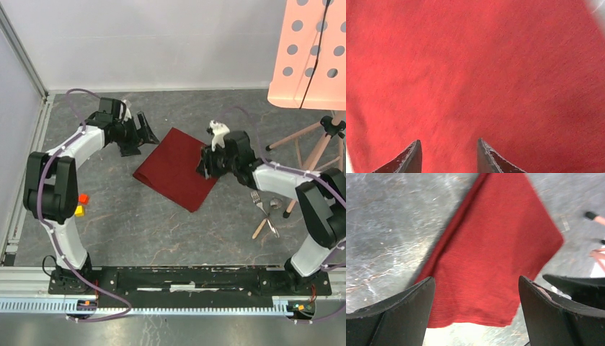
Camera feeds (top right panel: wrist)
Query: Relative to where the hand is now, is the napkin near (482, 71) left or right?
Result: right
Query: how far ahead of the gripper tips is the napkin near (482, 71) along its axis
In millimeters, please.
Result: 72 mm.
